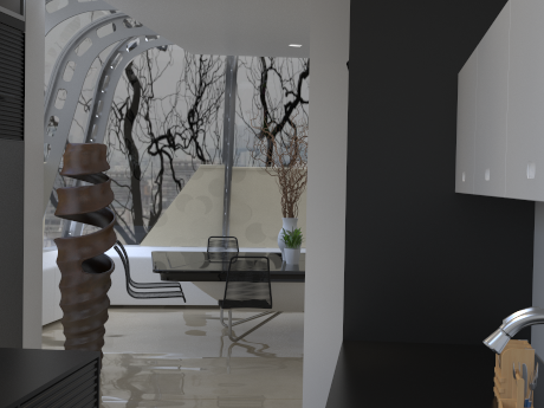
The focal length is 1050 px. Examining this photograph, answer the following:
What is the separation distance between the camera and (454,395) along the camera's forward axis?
3.45 metres

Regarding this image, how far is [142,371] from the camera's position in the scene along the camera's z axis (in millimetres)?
8430

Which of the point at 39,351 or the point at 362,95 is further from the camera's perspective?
the point at 362,95

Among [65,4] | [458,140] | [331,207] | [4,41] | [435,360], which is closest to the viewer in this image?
[435,360]

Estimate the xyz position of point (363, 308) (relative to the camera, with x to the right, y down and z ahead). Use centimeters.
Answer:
(40, 46, 462)

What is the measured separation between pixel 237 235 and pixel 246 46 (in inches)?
128

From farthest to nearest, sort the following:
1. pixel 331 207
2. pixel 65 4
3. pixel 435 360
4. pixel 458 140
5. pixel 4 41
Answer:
pixel 65 4, pixel 4 41, pixel 331 207, pixel 458 140, pixel 435 360

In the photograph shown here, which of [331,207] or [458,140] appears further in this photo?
[331,207]

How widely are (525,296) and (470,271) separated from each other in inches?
10.3

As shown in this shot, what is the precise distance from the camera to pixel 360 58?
4604mm

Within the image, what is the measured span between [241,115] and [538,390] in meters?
9.41

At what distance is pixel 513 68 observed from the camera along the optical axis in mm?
2596

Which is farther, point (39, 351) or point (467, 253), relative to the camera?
point (467, 253)

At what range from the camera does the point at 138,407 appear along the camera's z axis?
711 centimetres

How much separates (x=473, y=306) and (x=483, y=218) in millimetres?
389

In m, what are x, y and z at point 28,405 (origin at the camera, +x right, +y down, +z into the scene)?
(-0.78, 0.65, 3.37)

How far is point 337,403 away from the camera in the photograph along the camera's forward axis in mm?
3286

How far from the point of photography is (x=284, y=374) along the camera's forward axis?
333 inches

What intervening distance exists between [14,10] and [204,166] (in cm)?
567

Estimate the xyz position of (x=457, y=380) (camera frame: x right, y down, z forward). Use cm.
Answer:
(66, 63, 373)

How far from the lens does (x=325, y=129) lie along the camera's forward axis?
6043mm

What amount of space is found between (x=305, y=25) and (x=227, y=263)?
248 centimetres

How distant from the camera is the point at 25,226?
7.35 meters
